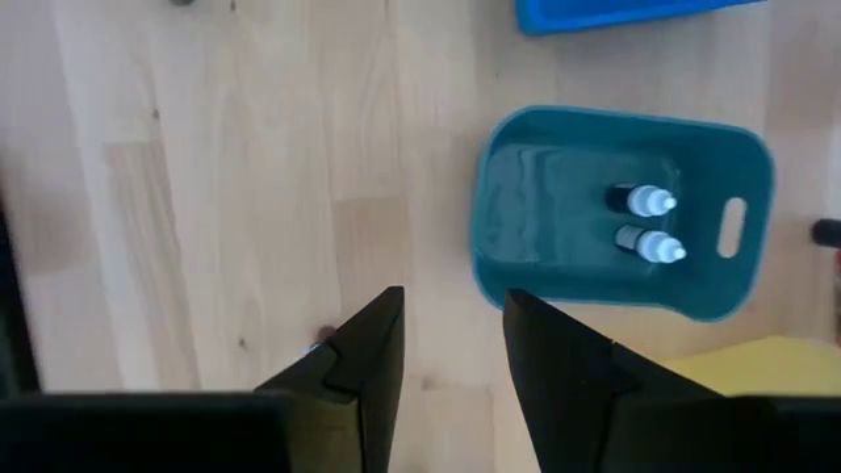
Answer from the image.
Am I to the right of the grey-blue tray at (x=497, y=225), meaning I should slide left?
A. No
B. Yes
A. No
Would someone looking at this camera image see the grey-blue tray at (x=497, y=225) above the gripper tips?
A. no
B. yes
B. yes
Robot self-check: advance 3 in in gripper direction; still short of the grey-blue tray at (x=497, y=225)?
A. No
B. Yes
B. Yes
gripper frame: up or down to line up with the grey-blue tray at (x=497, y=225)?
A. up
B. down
B. down
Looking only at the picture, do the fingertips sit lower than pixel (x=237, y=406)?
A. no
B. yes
A. no
